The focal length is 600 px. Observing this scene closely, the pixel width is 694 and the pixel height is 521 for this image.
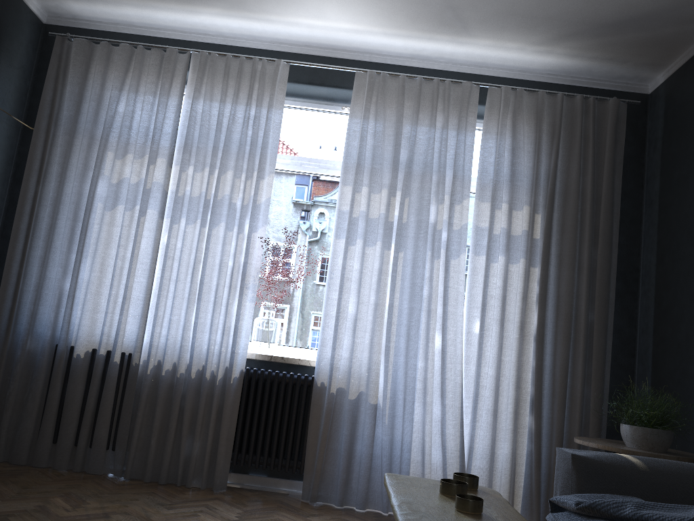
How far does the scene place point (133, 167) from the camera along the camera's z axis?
12.9ft

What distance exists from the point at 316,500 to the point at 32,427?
1792 mm

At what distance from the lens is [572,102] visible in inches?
158

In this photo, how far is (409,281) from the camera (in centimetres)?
381

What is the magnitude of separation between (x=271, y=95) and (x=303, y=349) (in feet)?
5.62

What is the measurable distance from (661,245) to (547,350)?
3.24 feet

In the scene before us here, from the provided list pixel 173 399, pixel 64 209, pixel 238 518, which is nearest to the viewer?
pixel 238 518

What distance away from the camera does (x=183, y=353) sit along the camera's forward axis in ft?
12.1

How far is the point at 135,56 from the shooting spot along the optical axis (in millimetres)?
4030

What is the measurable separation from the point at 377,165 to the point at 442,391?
1.48 metres

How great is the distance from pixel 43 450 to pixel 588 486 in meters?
3.07

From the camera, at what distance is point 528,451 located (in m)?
3.67

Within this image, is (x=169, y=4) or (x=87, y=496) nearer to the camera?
(x=87, y=496)

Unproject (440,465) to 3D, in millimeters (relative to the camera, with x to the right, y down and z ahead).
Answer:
(566, 1174, 3623)

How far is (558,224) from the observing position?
12.7ft

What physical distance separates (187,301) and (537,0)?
8.98 feet

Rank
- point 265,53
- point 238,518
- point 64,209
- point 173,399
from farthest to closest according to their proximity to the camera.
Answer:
point 265,53, point 64,209, point 173,399, point 238,518

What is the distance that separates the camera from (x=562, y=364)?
3.70 metres

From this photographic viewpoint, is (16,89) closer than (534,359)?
No

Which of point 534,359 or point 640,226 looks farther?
point 640,226

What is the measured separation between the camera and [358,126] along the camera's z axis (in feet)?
13.0

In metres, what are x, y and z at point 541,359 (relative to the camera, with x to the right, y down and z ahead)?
(1.20, 0.55, 3.70)

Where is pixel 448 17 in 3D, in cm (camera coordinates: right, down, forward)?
(62, -155, 369)
